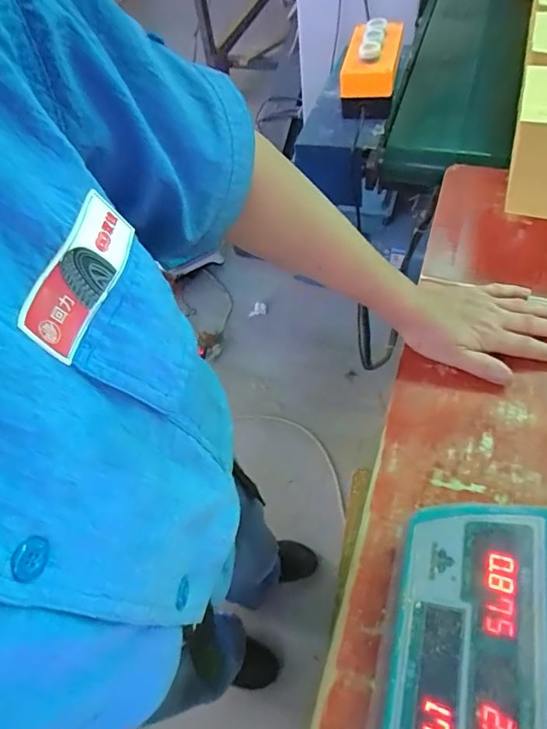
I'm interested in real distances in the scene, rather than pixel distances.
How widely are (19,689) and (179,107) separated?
0.30 meters

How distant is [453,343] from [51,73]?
382 millimetres

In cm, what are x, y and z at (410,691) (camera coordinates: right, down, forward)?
(8.5, 20.4, 29.6)

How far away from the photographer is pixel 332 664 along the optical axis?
0.34 meters

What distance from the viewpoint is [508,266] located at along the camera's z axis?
57.6cm

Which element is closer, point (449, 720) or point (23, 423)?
point (23, 423)

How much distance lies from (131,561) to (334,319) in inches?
50.57

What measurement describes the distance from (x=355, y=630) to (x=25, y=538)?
0.874ft

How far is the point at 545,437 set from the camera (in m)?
0.43

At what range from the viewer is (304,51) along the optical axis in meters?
1.15

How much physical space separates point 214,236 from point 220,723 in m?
1.13

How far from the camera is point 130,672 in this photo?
0.25 m

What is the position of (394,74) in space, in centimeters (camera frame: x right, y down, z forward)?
(16.0, -38.5, 63.1)

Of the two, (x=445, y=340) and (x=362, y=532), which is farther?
(x=445, y=340)

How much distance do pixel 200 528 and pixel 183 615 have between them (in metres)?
0.05

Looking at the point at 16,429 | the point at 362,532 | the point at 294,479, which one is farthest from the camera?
the point at 294,479

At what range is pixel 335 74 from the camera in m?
1.12

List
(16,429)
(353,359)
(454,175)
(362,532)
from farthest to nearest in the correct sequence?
(353,359) → (454,175) → (362,532) → (16,429)

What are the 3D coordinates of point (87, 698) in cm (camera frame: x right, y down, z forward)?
(-9.1, 16.3, 23.3)

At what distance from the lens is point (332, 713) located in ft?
1.07

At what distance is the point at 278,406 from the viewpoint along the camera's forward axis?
4.559 ft

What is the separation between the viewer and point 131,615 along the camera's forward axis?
0.716ft

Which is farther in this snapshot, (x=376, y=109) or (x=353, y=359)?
(x=353, y=359)
